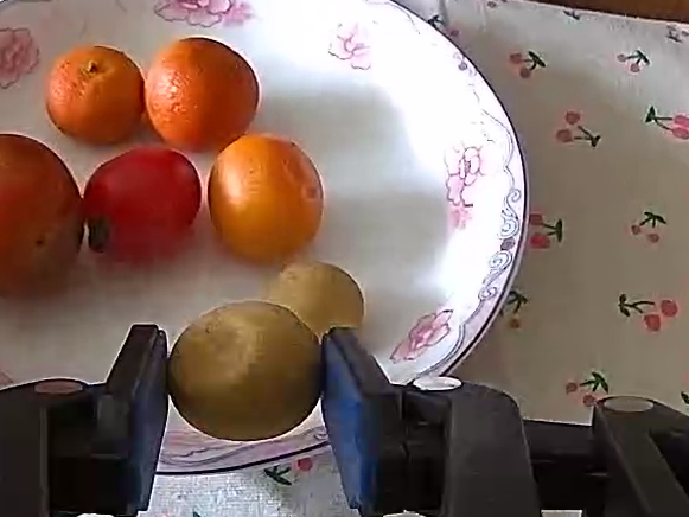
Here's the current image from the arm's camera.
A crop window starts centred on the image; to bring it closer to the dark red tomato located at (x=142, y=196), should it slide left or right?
left
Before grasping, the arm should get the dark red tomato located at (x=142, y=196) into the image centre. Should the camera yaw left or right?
left
